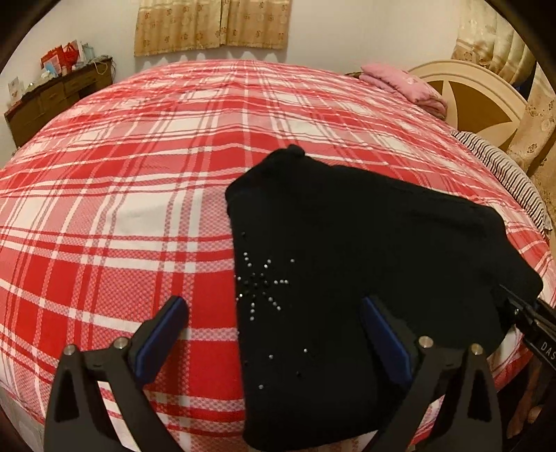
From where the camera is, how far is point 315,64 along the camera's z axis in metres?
1.615

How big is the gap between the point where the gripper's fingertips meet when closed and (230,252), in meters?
0.036

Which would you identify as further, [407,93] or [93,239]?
[407,93]

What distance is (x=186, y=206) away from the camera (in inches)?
5.80

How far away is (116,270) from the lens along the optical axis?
0.374 feet

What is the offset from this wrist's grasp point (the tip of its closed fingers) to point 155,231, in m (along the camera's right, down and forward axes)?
(-0.081, -0.039, 0.003)

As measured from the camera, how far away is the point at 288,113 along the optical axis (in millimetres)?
294

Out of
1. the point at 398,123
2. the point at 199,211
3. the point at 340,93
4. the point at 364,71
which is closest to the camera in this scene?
the point at 199,211

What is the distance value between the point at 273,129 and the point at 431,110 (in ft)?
4.268

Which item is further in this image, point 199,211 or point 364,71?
point 364,71

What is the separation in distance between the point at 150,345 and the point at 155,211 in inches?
4.13

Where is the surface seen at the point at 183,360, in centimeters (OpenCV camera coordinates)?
(-4.8, 6.6, 9.4)

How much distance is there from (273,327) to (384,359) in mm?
57

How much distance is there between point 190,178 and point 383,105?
27.38 inches

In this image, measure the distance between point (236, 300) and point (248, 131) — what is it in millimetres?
199

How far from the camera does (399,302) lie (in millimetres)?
115

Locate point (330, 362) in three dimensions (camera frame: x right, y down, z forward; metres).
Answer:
(0.029, 0.062, 0.090)

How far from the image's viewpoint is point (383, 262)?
0.130 metres

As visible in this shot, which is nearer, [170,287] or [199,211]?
[170,287]

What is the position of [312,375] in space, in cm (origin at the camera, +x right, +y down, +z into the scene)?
(2.0, 6.7, 8.6)

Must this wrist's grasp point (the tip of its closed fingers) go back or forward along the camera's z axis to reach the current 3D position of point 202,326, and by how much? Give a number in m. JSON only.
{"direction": "back", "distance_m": 0.024}

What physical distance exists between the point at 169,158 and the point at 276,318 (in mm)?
176

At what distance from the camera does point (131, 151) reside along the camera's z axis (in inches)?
7.44

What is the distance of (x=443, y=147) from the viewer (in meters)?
0.401

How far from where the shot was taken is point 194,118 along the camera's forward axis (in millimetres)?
249

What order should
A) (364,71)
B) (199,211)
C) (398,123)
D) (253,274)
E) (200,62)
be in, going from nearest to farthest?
(253,274), (199,211), (398,123), (200,62), (364,71)

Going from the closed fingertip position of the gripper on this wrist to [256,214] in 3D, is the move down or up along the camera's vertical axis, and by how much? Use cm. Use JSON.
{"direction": "up", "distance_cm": 5.0}
